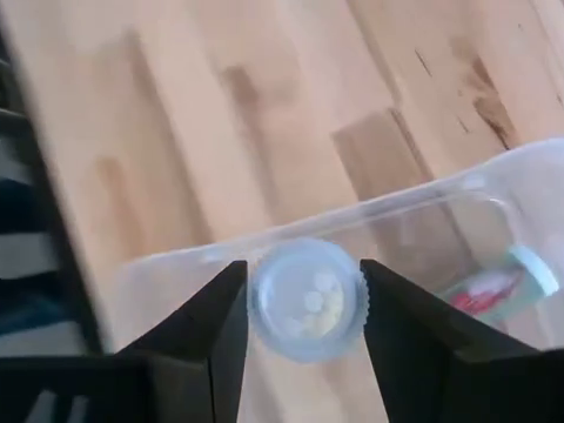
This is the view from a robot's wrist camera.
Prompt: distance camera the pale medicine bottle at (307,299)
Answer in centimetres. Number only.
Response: 9.4

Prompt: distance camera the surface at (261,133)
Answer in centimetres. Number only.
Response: 22.5

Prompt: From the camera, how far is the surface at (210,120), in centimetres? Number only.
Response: 23.2

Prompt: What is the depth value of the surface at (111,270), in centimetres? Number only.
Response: 24.4

